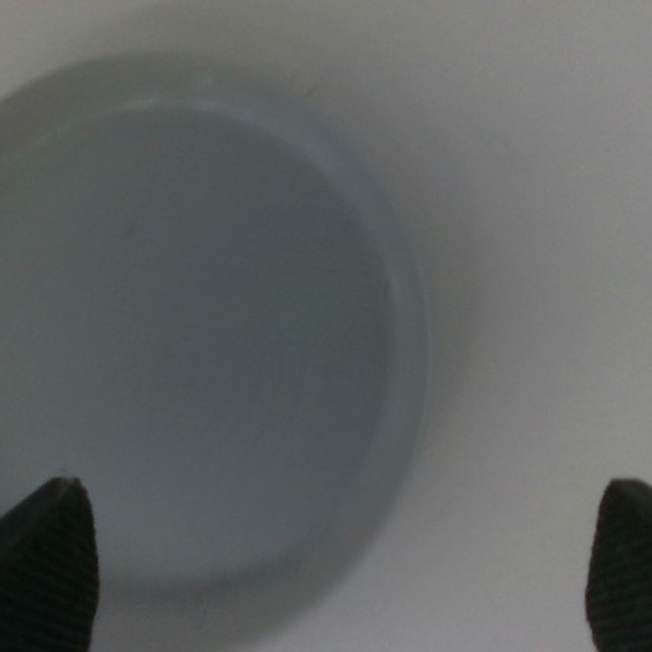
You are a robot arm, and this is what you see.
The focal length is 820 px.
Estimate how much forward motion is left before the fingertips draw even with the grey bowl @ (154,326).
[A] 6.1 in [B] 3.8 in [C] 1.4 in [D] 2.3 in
A

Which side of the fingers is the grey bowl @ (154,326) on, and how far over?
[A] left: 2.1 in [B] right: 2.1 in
A

